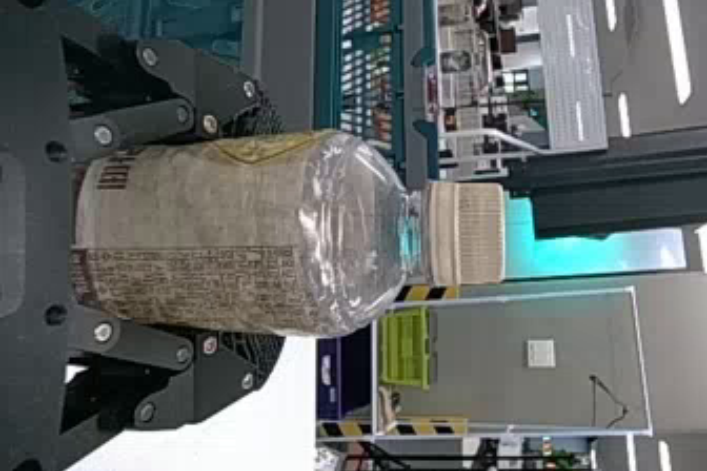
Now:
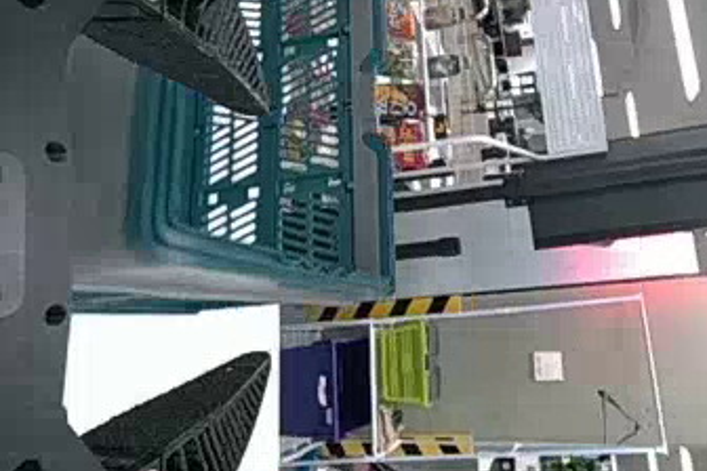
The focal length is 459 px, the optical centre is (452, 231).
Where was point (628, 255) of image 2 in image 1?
[619, 249]
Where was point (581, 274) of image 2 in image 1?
[575, 266]
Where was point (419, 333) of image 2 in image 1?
[420, 319]
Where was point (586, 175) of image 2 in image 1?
[587, 170]
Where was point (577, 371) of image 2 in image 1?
[568, 358]
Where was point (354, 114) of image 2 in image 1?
[405, 103]
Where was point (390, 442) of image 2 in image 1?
[388, 422]
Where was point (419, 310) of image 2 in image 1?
[418, 296]
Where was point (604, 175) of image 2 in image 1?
[604, 170]
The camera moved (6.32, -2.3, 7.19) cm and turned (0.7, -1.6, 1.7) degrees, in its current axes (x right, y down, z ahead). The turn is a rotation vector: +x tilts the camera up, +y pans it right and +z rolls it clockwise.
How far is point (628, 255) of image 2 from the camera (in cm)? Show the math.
Same point in image 1: (619, 249)
Lens distortion: small
Corrected for the turn = (619, 249) rotated by (-0.7, 1.6, -1.7) degrees = (634, 250)
Disparity in x = 634 - 628 = 6 px, too small to triangulate
Depth: about 208.1 cm
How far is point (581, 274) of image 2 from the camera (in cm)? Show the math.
Same point in image 1: (575, 266)
Lens distortion: small
Corrected for the turn = (575, 266) rotated by (-0.7, 1.6, -1.7) degrees = (590, 268)
Disparity in x = 590 - 581 = 9 px, too small to triangulate
Depth: about 210.9 cm
